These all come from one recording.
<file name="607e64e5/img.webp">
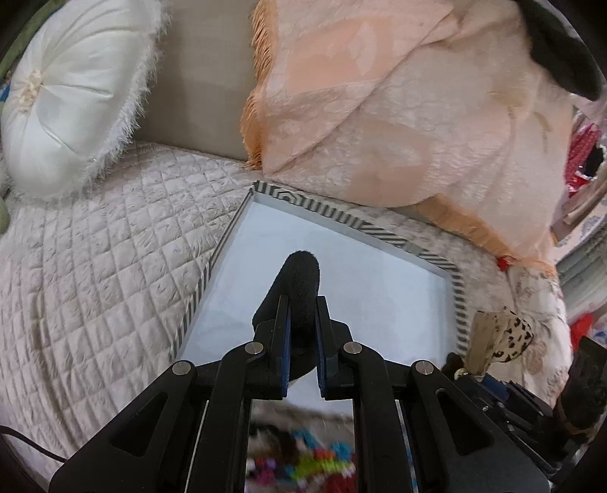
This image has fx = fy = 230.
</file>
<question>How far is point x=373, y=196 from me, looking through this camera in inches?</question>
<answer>13.8 inches</answer>
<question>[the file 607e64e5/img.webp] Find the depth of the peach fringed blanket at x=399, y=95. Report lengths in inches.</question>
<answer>9.9 inches</answer>
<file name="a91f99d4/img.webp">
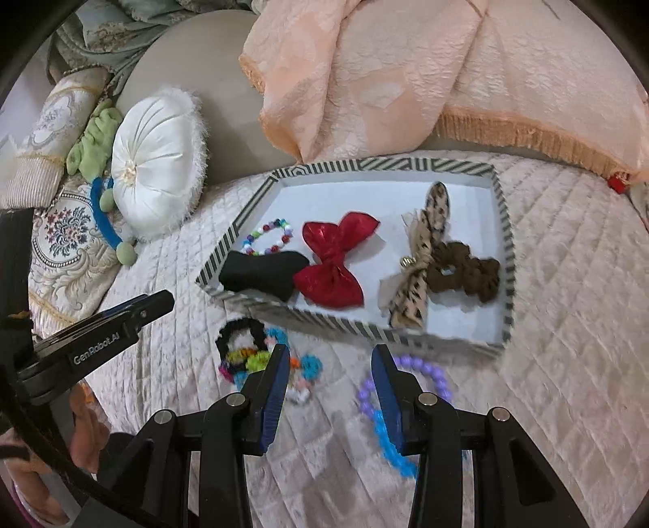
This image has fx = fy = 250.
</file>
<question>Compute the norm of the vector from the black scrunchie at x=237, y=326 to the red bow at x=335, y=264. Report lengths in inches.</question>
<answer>4.8 inches</answer>
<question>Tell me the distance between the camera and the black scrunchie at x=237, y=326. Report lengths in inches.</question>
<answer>10.0 inches</answer>
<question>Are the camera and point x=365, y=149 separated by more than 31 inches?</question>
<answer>no</answer>
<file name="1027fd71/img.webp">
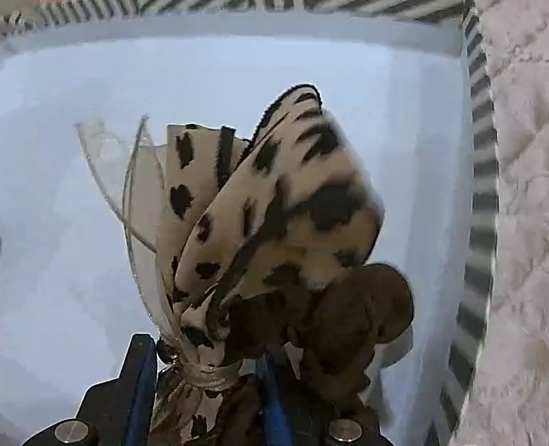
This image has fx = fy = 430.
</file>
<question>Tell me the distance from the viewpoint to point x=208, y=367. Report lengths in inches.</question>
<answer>4.1 inches</answer>
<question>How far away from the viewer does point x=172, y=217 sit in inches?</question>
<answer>3.7 inches</answer>
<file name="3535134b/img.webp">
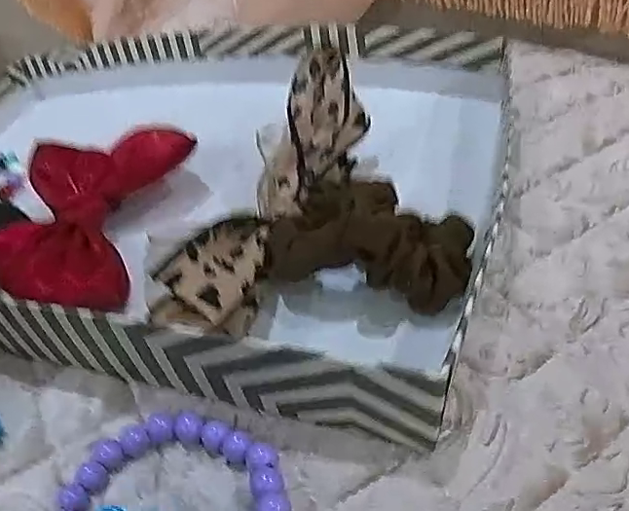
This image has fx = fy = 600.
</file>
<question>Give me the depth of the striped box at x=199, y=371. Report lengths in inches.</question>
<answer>6.8 inches</answer>
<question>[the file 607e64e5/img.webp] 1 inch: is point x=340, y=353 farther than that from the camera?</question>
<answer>yes</answer>
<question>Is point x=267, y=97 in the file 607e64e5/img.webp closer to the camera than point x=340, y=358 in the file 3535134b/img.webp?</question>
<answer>no</answer>
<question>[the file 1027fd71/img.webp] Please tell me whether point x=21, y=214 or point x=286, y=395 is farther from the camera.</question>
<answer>point x=21, y=214</answer>
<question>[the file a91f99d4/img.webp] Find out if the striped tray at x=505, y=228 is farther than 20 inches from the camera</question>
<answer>no</answer>
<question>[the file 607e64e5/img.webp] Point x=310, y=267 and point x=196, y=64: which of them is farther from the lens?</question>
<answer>point x=196, y=64</answer>
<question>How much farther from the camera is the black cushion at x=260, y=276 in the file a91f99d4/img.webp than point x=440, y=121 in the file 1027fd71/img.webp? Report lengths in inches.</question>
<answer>3.2 inches</answer>
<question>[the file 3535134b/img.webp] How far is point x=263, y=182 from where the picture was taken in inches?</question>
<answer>9.9 inches</answer>
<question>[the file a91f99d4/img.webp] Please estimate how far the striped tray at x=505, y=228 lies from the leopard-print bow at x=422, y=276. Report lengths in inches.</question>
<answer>4.1 inches</answer>
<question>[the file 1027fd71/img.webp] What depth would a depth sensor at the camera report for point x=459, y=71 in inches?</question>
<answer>7.3 inches</answer>
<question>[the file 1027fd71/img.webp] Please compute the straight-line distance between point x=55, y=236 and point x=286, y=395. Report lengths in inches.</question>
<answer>5.5 inches</answer>
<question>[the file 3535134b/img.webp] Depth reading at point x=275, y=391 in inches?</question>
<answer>6.6 inches</answer>
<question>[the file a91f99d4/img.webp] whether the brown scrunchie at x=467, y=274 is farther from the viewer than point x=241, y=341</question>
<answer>no</answer>
